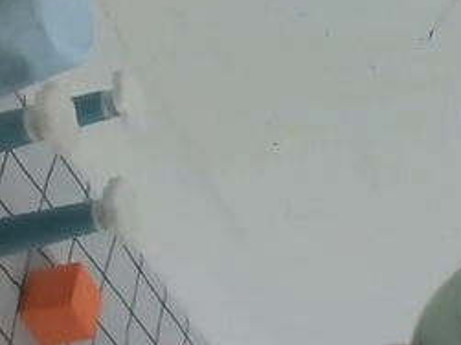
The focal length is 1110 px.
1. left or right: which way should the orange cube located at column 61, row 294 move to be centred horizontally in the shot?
Right
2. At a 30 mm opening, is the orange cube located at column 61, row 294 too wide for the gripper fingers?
Yes
